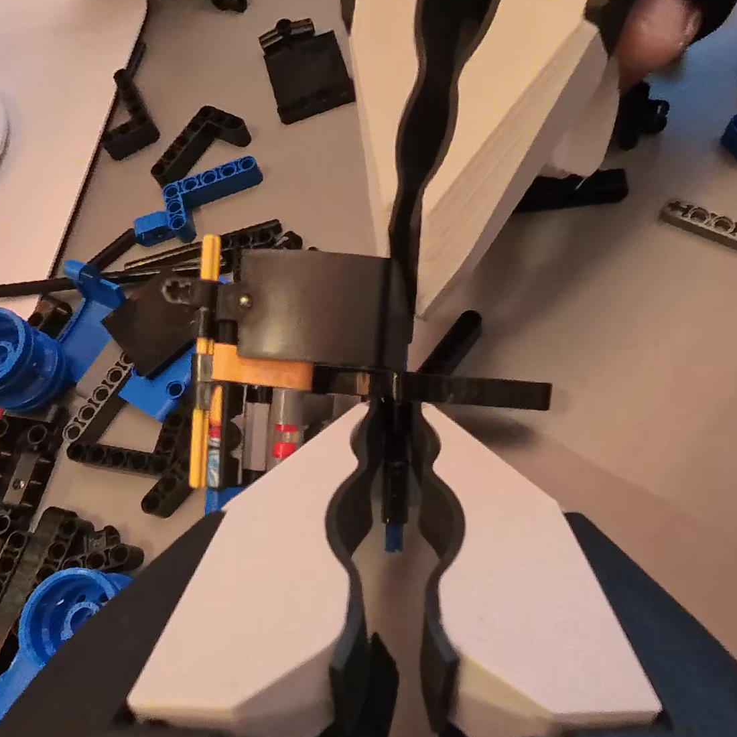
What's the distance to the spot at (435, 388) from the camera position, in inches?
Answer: 5.6 in
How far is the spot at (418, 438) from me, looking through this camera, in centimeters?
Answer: 12.0 cm
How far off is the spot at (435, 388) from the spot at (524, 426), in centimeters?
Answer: 4.5 cm
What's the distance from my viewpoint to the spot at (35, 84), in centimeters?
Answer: 28.7 cm
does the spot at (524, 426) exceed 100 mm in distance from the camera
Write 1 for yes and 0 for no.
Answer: 1
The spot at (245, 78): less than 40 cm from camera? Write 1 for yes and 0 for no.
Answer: 1
